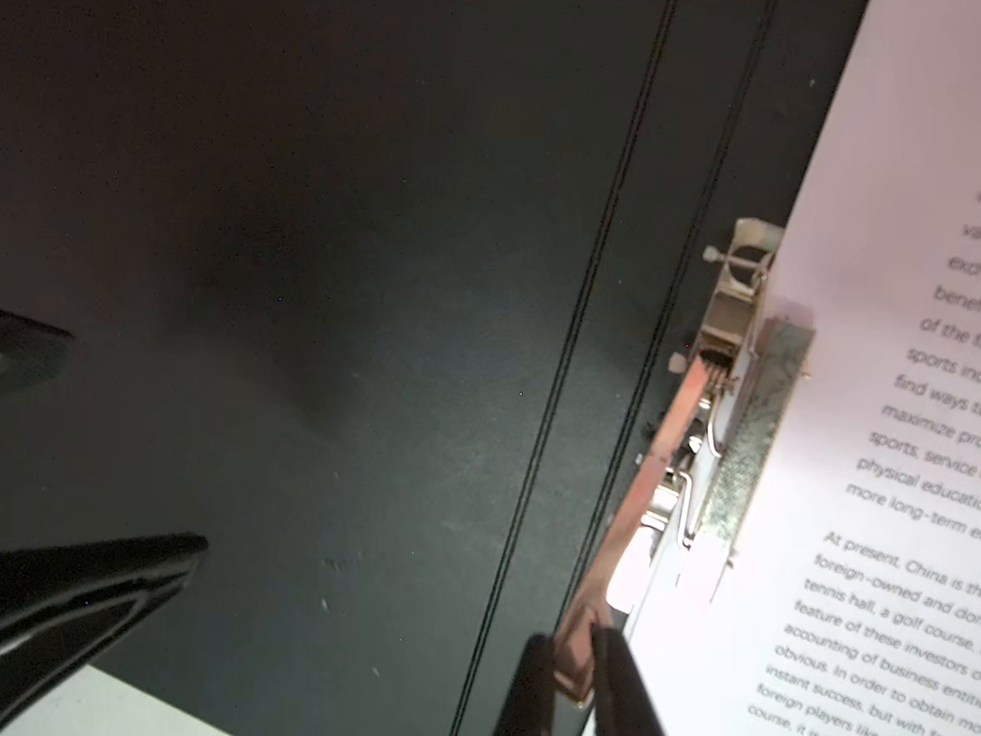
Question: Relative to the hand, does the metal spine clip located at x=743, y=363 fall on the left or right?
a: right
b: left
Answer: a: right

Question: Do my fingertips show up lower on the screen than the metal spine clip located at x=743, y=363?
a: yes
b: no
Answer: a: yes

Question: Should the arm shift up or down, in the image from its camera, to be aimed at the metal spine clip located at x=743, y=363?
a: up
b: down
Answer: a: up

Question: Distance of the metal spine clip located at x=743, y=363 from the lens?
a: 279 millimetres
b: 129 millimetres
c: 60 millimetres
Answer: b: 129 millimetres

